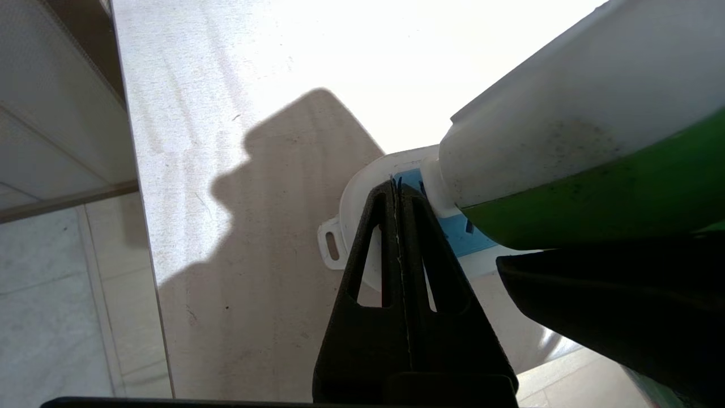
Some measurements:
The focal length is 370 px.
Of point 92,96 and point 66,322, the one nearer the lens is point 92,96.
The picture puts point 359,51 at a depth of 0.180 m.
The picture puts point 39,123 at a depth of 0.446 m.
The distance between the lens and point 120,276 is 0.725 m.
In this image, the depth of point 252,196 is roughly 0.152 m.
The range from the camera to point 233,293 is 0.143 m.
